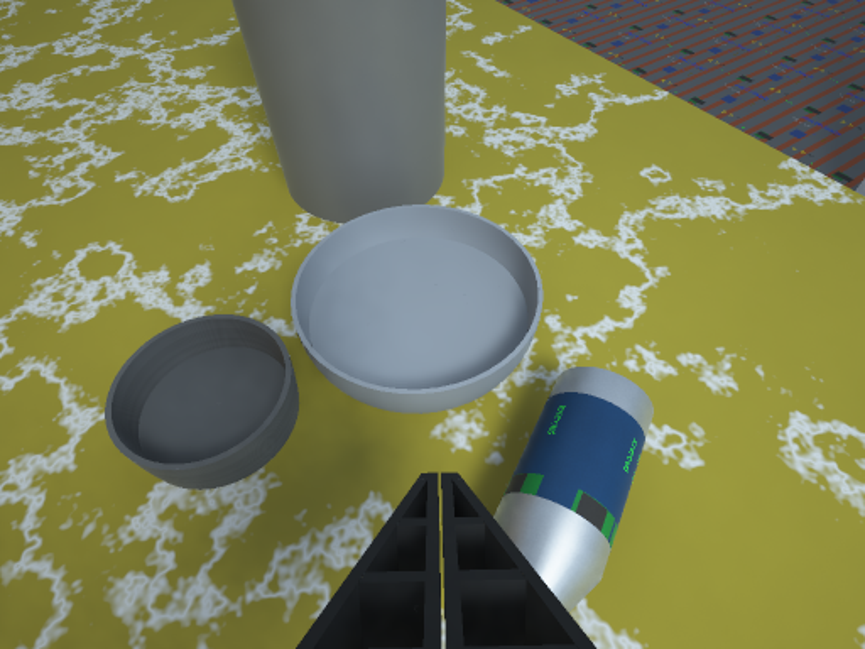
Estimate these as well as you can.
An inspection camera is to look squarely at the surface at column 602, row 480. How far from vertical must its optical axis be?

26°

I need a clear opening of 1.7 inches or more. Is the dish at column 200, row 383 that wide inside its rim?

yes

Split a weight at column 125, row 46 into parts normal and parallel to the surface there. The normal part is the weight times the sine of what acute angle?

90°

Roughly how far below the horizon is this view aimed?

52°

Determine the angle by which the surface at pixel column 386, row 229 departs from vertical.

7°

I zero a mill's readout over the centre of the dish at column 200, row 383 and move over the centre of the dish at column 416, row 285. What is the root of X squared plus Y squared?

4.6 inches

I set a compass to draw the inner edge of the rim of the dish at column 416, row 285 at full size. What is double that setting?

5.1 inches

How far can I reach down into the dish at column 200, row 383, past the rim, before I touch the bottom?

0.9 inches

